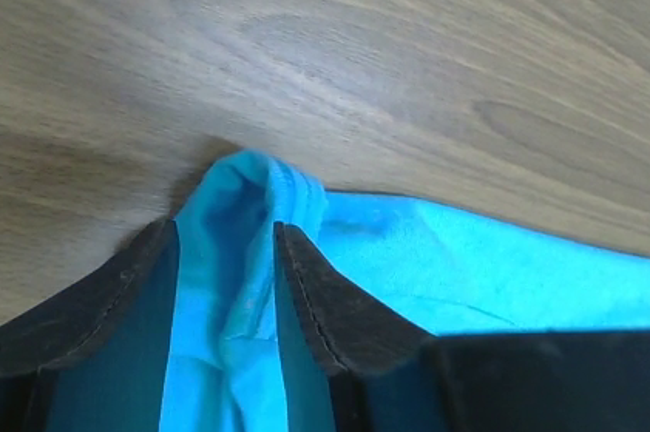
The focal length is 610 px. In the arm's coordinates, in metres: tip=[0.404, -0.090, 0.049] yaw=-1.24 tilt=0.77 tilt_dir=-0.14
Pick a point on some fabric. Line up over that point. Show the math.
Fabric: at (457, 272)
Spot straight below the gripper: (189, 207)
Error right in the picture ≈ 0.105 m
Error up in the picture ≈ -0.039 m
Picture right, in the arm's axes = (cos(yaw), sin(yaw)) = (cos(-1.24), sin(-1.24)) = (0.325, -0.946)
Picture up, in the arm's axes = (-sin(yaw), cos(yaw)) = (0.946, 0.325)
Move = error right · picture right + error up · picture up = 0.105 · (0.325, -0.946) + (-0.039) · (0.946, 0.325) = (-0.003, -0.112) m
New position = tip + move = (0.404, -0.090) + (-0.003, -0.112) = (0.401, -0.202) m
Length of the move = √((-0.003)² + (-0.112)²) = 0.112 m
Lined up to begin with (within 0.02 m)? 0.112 ≥ 0.02, so no
